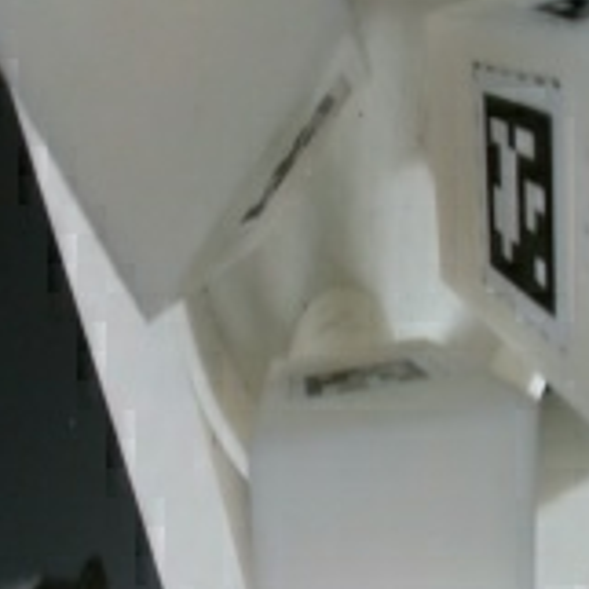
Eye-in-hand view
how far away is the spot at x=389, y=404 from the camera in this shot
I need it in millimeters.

73 mm

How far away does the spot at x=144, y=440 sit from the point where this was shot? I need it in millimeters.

146 mm

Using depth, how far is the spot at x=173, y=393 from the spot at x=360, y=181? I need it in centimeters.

5.8 cm

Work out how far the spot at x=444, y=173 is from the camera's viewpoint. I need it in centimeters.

13.7 cm

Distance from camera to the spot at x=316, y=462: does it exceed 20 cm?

no

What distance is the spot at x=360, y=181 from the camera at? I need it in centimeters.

15.7 cm

